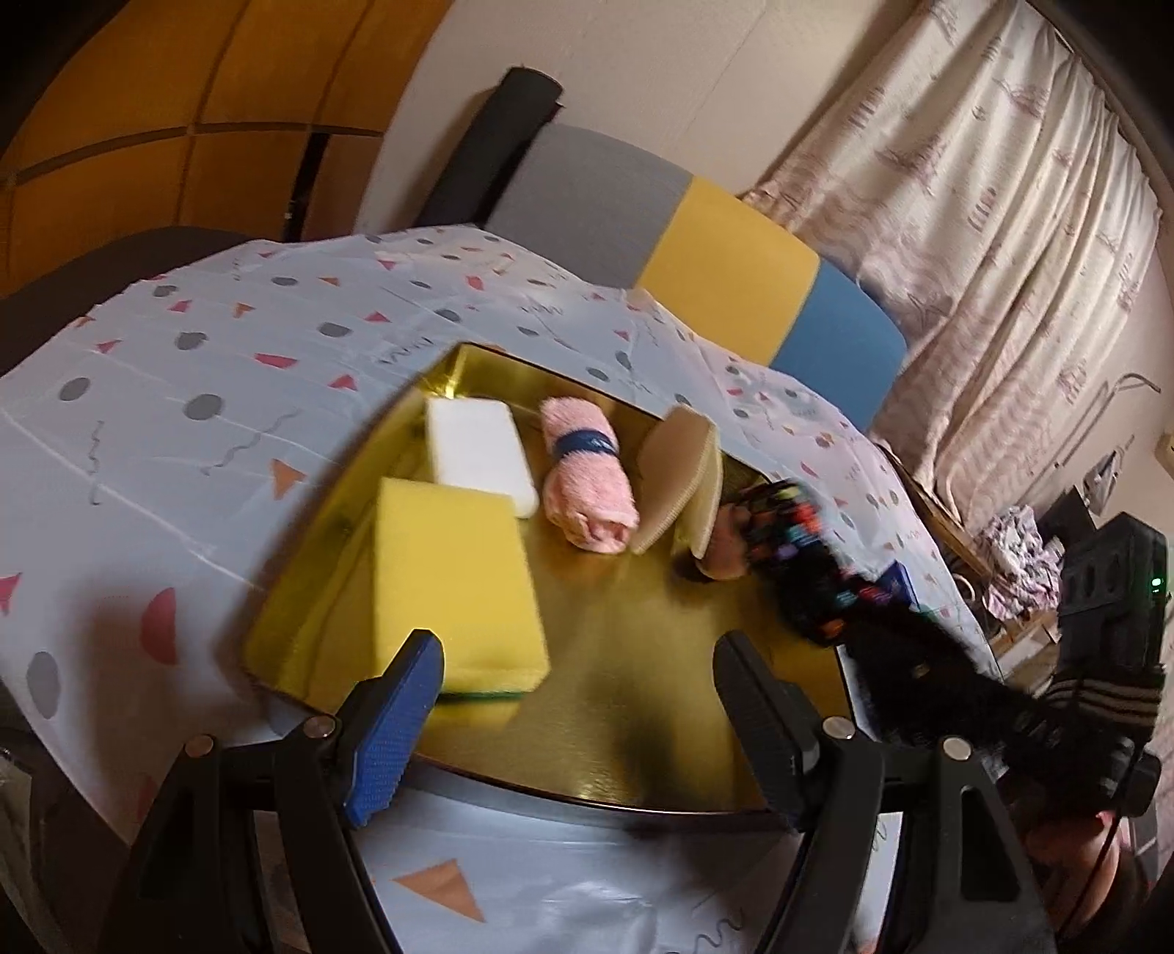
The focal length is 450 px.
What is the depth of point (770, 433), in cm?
73.7
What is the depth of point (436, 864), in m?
0.124
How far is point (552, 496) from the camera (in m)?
0.265
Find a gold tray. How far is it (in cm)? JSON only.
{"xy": [625, 720], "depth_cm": 20.4}
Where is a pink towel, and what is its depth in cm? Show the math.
Location: (588, 505)
Opposite edges: (547, 476), (624, 474)
Size in pixels = √((624 - 547)² + (476 - 474)²) = 77 px
True size ≈ 4.6 cm
Depth = focal length × true size / size in pixels = 450 × 4.6 / 77 = 26.9 cm
